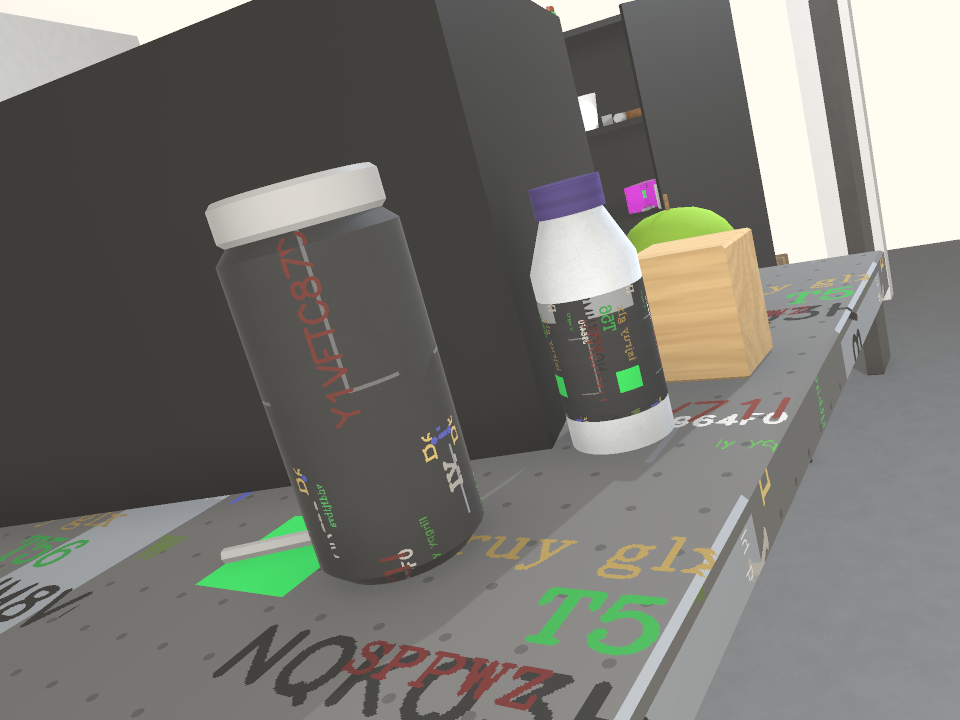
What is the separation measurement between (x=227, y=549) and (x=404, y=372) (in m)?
0.13

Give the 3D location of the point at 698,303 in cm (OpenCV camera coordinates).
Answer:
(10.5, -2.7, 37.1)

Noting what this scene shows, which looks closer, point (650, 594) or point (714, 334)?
point (650, 594)

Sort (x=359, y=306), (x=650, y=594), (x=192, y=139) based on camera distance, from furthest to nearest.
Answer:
(x=192, y=139) > (x=359, y=306) > (x=650, y=594)

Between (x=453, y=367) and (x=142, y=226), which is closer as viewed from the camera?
(x=453, y=367)

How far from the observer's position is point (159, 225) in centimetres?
37.4

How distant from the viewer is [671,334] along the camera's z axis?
38.5cm

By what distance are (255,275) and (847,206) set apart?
272.8 centimetres

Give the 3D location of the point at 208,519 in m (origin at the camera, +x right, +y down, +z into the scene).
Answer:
(-0.135, 0.079, 0.384)

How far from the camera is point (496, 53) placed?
384 millimetres

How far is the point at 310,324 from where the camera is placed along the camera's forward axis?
0.24m

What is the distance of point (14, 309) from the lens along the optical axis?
0.42 meters

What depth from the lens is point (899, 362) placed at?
9.111 feet

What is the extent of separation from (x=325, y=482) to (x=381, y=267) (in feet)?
0.24

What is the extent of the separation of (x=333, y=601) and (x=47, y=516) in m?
0.28

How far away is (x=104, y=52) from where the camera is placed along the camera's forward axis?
485.2 cm

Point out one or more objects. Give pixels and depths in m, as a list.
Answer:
- block (707, 306): 0.369 m
- jar (348, 372): 0.246 m

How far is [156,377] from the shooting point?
40.3 cm
